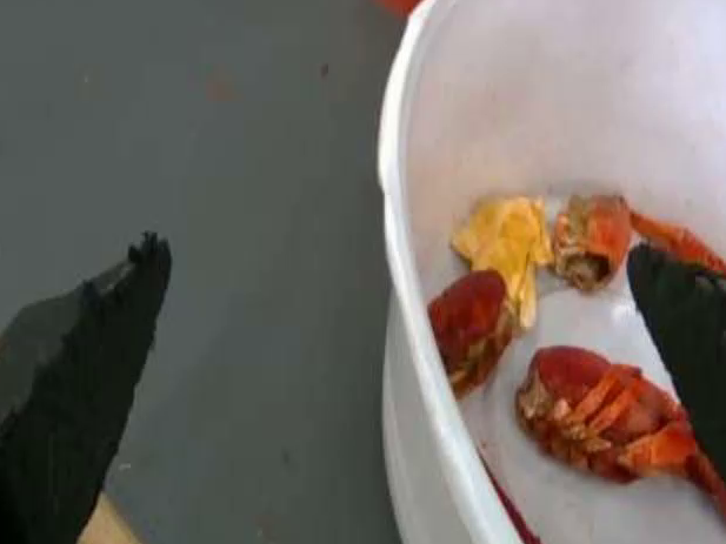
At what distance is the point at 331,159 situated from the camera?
11.02 inches

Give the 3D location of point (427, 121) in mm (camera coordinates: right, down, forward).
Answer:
(22, -38, 192)

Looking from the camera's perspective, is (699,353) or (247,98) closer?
(699,353)

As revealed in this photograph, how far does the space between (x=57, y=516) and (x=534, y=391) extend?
0.532 feet

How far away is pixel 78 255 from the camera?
23.3cm

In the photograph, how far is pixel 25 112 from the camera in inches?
10.28

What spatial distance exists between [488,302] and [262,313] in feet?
0.299

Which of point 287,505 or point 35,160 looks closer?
point 287,505

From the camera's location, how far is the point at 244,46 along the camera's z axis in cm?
30.6

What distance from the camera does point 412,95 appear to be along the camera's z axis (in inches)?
6.02

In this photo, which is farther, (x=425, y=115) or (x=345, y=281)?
(x=345, y=281)

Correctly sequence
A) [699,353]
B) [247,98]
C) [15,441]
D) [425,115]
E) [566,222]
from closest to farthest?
1. [15,441]
2. [699,353]
3. [425,115]
4. [566,222]
5. [247,98]

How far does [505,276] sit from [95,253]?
168 millimetres

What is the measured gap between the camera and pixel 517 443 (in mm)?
216

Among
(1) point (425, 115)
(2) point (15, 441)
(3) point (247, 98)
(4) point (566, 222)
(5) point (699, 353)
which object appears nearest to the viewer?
(2) point (15, 441)

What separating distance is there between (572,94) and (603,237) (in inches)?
1.82

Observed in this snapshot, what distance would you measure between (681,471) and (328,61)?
8.68 inches

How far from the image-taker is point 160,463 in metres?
0.202

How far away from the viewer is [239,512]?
20.0 cm

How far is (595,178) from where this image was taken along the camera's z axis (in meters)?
0.252

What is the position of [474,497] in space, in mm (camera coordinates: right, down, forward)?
(19, 29, 100)

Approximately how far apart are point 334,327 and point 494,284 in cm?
6.7

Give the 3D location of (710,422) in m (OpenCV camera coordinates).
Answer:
(0.063, 0.020, 0.104)
